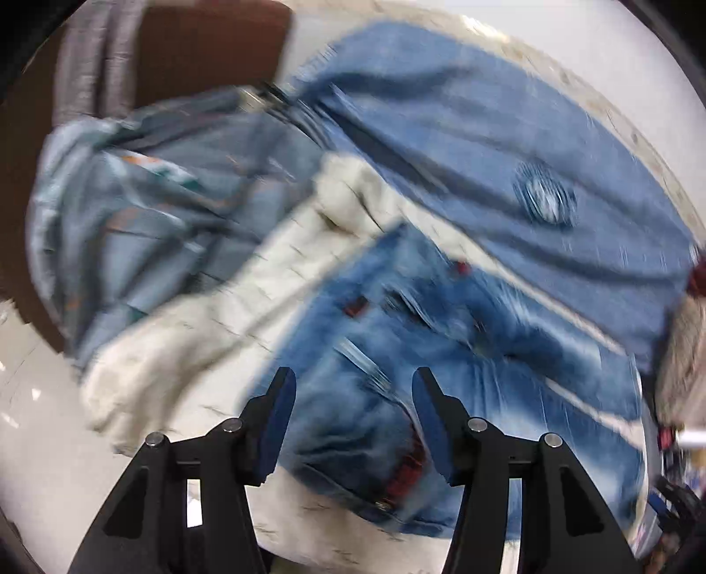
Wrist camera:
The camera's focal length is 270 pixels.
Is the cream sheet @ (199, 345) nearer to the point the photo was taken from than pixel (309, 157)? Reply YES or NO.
YES
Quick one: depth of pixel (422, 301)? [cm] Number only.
28.4
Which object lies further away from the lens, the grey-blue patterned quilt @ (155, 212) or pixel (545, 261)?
pixel (545, 261)
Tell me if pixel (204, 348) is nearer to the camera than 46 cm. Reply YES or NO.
YES
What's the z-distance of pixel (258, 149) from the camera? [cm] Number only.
33.9
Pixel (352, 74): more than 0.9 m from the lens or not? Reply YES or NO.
NO
